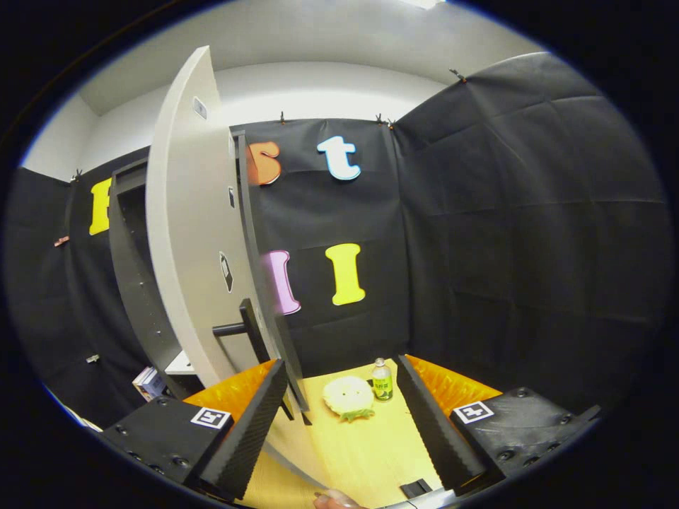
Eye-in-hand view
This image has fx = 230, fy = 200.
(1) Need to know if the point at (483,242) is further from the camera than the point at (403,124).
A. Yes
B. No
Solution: B
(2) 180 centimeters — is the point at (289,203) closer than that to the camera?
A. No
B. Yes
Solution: B
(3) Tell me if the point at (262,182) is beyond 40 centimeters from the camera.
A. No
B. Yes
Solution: B
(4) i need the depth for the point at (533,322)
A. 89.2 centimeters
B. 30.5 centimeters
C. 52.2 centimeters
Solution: C
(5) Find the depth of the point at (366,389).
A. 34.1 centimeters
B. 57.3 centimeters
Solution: B
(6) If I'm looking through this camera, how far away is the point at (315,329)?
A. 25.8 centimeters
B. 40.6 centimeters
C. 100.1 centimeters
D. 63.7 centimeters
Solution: C
